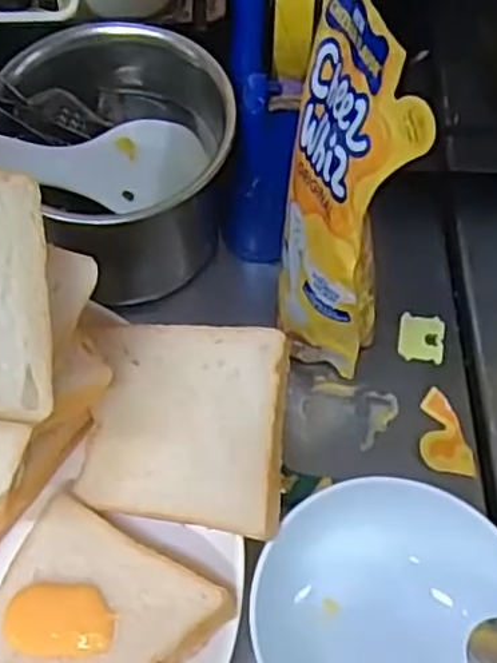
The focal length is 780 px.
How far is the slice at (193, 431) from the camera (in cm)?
32.7
